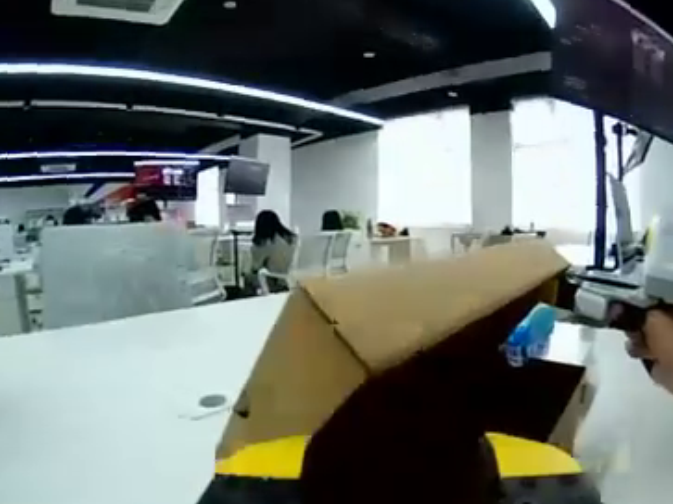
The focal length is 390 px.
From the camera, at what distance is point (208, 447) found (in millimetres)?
366

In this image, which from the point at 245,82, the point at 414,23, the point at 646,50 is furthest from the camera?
the point at 245,82

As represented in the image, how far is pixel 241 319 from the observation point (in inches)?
36.15

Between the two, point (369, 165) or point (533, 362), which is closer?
point (533, 362)

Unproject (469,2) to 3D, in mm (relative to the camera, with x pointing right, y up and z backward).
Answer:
(1035, 2127, -2662)

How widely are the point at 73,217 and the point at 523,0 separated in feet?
12.729

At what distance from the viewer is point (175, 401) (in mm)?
472

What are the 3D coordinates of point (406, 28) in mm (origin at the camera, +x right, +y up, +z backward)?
(592, 2113, -3206)

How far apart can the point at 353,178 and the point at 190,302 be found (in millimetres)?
5002

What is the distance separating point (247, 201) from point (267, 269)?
1039 mm

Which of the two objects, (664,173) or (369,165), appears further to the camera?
(369,165)

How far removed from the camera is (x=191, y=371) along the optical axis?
0.576 m

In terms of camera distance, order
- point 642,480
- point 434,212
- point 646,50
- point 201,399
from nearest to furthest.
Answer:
point 642,480 < point 201,399 < point 646,50 < point 434,212

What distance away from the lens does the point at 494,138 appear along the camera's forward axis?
4.671 metres

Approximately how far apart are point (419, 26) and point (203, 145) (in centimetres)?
414.6

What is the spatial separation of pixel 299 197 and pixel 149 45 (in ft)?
12.157

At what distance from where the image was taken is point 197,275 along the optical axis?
2.693 m

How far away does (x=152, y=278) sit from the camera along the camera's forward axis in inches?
40.78

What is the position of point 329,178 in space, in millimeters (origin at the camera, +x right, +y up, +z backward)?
(-130, 1161, -6142)

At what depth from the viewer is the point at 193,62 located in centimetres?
345.3

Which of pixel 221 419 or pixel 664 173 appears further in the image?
pixel 664 173

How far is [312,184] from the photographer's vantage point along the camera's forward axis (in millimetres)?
6248

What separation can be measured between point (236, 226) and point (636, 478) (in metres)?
3.820
